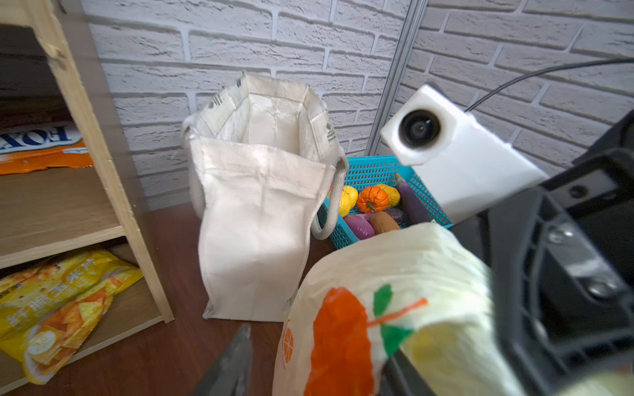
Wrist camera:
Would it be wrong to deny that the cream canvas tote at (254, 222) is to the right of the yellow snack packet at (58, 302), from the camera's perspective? yes
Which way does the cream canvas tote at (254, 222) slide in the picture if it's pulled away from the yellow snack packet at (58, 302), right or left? right
